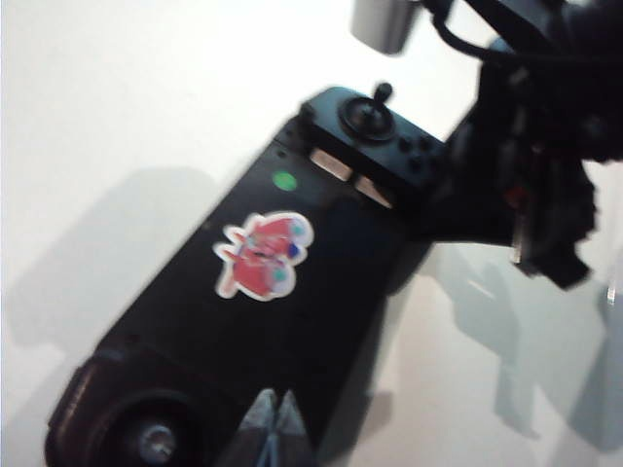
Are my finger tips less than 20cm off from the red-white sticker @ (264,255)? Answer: yes
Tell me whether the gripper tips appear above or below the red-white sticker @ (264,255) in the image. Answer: below
